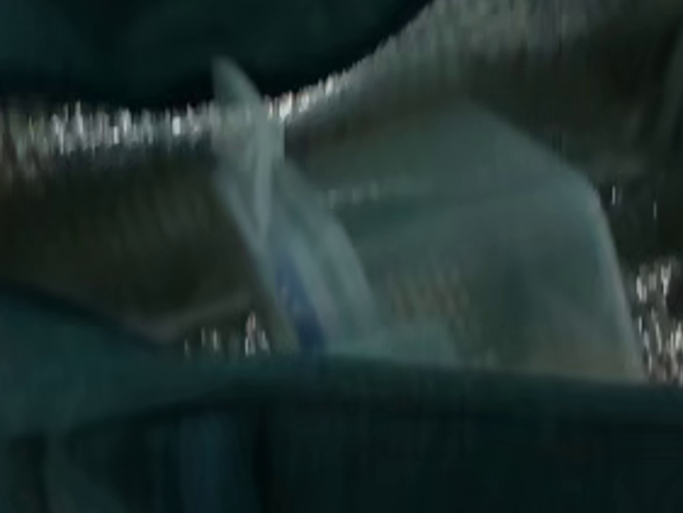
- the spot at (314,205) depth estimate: 30 centimetres
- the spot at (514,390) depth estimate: 24 centimetres
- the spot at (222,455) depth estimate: 25 centimetres
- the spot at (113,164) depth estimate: 33 centimetres
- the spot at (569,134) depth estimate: 33 centimetres
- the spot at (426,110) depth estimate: 32 centimetres
